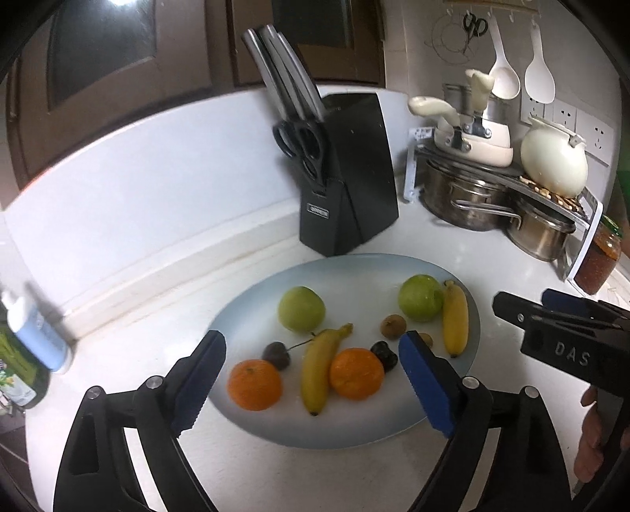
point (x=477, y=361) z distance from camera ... 20 centimeters
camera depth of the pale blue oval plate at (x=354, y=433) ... 16 centimeters
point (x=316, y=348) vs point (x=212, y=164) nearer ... Point (x=316, y=348)
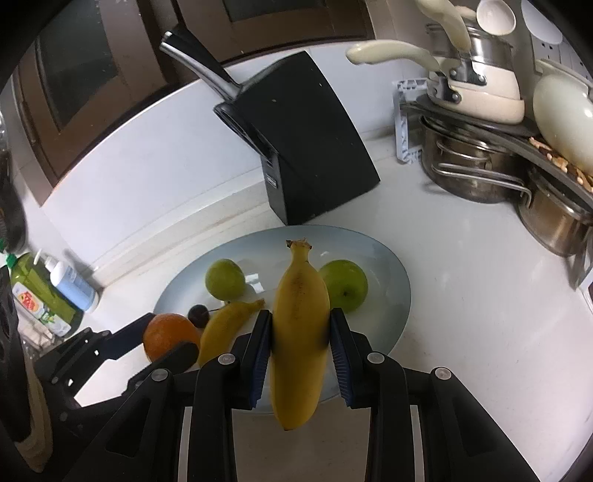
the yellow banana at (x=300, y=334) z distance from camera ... 10 centimeters
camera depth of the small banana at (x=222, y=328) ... 21 centimeters
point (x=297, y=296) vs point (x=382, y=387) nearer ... Point (x=382, y=387)
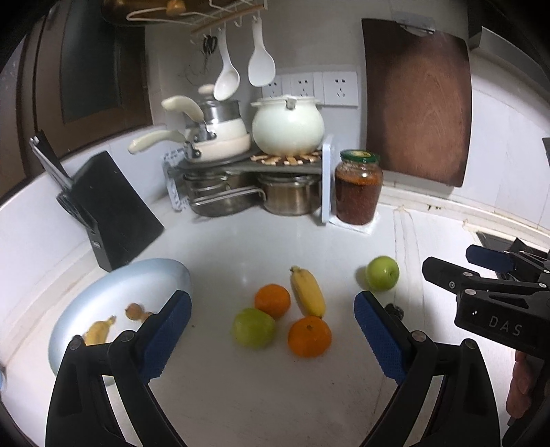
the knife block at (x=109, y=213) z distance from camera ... 31 centimeters
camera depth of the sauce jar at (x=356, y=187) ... 37 centimeters
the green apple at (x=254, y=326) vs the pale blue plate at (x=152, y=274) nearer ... The green apple
